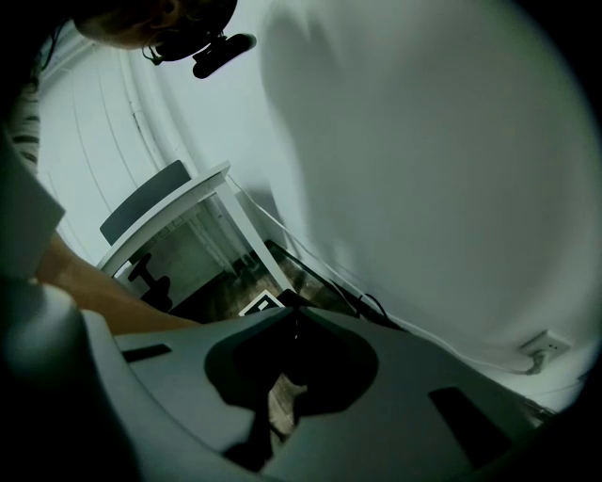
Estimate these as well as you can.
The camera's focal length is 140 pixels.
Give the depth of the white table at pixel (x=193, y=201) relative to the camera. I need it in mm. 410 millimetres
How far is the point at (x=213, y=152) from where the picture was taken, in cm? 91.9 centimetres
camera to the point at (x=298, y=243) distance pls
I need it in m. 0.763 metres
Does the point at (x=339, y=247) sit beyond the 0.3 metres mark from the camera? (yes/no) Yes
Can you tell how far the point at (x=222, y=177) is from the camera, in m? 0.433 metres
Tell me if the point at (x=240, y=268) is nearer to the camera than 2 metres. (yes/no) Yes
